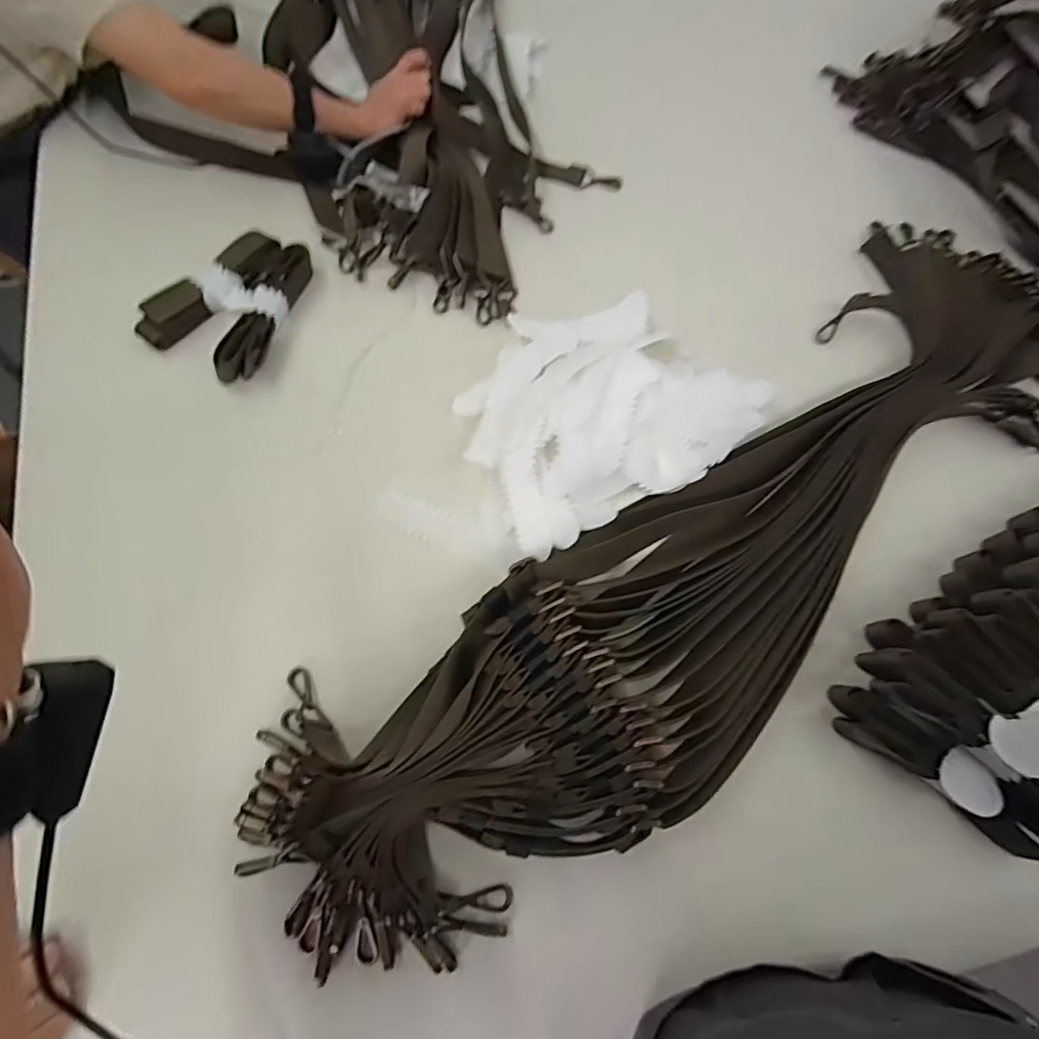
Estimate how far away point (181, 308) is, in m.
0.624
